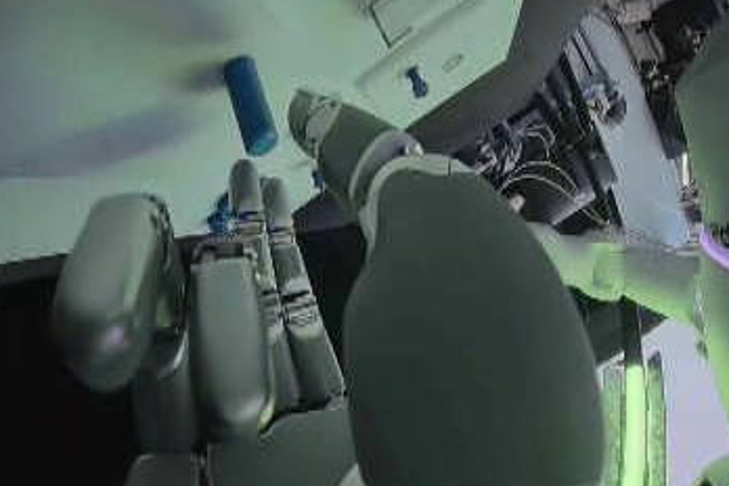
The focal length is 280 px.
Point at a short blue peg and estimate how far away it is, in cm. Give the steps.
Location: (250, 103)
Endpoints: (235, 57), (265, 153)
Apparent span = sqrt((265 - 235)**2 + (153 - 57)**2) = 101 px
Physical span ~ 4.5 cm
Distance = focal length * physical span / apparent span = 280 * 4.5 / 101 = 12.5 cm
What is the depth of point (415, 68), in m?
0.213
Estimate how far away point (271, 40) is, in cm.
13.3
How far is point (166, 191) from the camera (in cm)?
19.3
